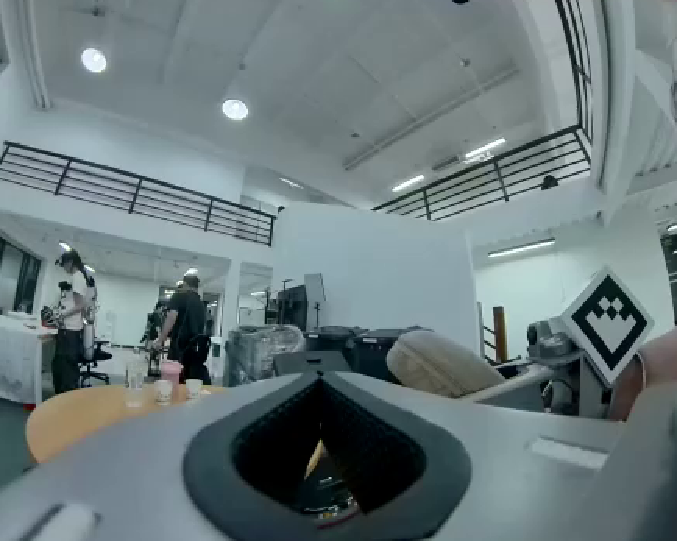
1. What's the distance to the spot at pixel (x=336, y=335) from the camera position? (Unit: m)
2.18m.
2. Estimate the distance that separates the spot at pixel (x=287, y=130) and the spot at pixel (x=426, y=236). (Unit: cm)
498cm.
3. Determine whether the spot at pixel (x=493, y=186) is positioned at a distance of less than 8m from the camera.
Yes.
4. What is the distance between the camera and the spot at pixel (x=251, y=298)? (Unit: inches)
270in.
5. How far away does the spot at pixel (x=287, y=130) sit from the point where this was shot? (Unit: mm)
5484mm.
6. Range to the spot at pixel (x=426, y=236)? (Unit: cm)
253cm.
